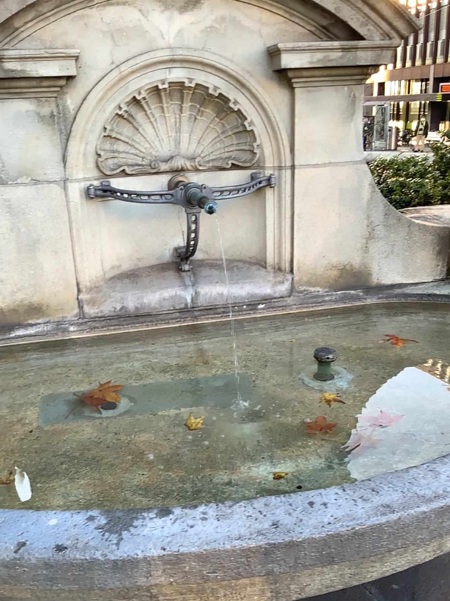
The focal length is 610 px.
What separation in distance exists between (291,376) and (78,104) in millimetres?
1442

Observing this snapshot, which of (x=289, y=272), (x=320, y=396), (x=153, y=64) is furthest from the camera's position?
(x=289, y=272)

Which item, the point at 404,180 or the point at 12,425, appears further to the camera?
the point at 404,180

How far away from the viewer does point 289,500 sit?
4.34ft

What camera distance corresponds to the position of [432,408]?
1796 mm

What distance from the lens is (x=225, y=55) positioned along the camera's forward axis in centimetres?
236

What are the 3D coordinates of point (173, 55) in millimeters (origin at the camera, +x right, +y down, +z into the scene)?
(-194, -916, 2323)

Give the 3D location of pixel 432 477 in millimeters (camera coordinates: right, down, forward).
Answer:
(473, 402, 1389)

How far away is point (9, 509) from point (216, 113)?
5.72ft

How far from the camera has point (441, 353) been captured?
2891mm

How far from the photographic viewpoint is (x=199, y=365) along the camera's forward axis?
2653 mm

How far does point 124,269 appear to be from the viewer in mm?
2567

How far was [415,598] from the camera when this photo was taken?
2038 mm

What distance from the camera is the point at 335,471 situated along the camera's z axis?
1476mm

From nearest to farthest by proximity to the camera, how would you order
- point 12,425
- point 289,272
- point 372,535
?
point 372,535, point 12,425, point 289,272

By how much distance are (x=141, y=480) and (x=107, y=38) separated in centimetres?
160

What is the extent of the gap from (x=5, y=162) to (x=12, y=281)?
45cm

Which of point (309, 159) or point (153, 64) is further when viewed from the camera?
point (309, 159)

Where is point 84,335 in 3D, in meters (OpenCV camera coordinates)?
(-0.59, 0.15, 2.53)

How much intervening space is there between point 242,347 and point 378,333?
2.12 ft

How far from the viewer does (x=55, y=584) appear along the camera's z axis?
4.11 ft

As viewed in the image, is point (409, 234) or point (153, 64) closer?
point (153, 64)

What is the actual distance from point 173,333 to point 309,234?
716mm
